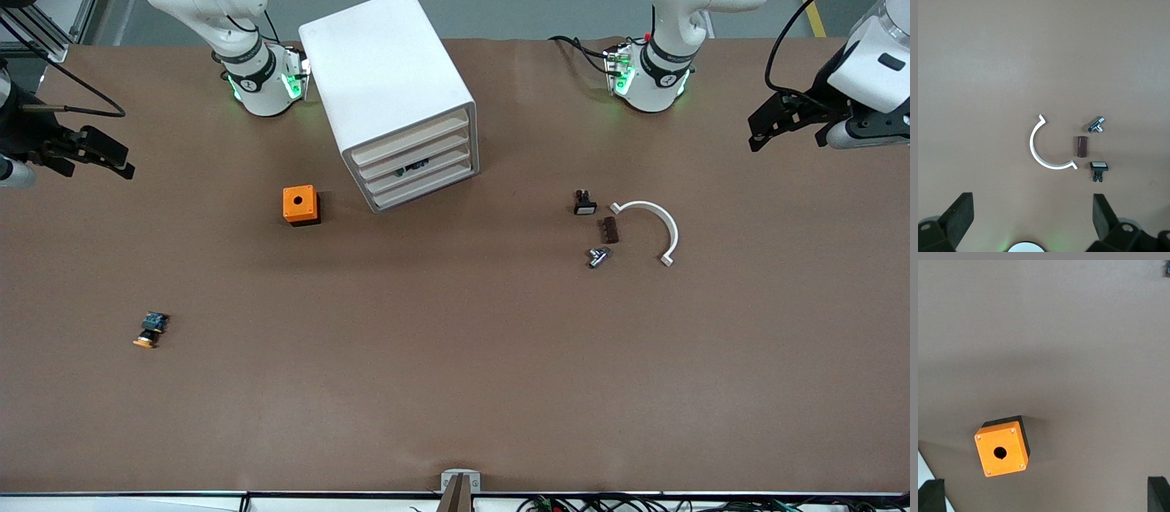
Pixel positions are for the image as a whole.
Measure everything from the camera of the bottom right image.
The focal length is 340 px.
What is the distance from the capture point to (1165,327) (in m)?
0.571

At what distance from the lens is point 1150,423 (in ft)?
2.024

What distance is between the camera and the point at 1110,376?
603mm

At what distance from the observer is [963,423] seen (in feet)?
2.140

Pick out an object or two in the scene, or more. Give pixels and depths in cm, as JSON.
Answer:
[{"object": "cabinet", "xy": [1001, 449], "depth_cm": 60.2}]

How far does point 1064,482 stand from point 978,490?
16.6 cm

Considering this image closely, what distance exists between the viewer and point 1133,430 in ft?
2.045

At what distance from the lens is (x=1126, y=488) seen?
655mm

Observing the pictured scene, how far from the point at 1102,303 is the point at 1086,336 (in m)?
0.061

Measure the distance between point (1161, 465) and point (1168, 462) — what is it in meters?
0.014

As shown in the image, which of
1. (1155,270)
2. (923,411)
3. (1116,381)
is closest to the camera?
(1155,270)

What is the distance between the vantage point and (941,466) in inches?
26.72

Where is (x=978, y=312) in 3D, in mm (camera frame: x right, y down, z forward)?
(-113, -128, 597)

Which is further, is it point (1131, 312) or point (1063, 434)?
point (1063, 434)

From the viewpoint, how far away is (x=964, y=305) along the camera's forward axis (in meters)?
0.596

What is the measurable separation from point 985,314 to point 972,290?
0.149 ft

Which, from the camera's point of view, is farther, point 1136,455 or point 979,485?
point 979,485

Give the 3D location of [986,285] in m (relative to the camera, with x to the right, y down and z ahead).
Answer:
(-0.097, -0.173, 0.583)
